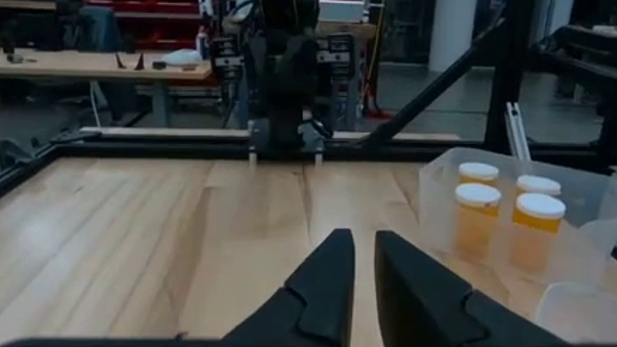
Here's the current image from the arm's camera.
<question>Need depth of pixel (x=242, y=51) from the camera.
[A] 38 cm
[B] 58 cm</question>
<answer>[B]</answer>
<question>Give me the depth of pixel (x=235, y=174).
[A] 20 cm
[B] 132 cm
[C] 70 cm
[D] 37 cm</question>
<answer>[C]</answer>
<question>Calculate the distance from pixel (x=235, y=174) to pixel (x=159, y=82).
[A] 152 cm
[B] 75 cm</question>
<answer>[A]</answer>
